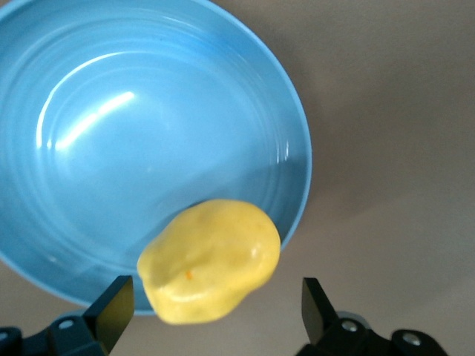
Tell me the distance from the viewpoint to the potato. Measure in millimetres.

161mm.

Quick check: width of the potato (millimetres)?

89mm.

